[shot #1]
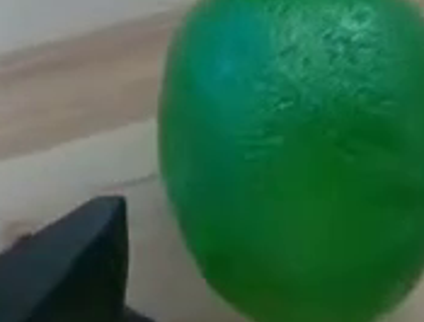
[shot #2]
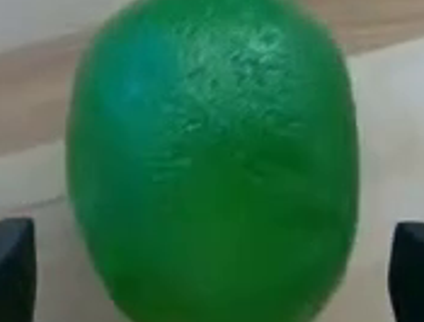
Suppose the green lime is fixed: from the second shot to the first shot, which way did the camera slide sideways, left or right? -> left
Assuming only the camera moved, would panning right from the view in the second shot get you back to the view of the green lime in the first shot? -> no
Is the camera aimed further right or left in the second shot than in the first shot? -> right
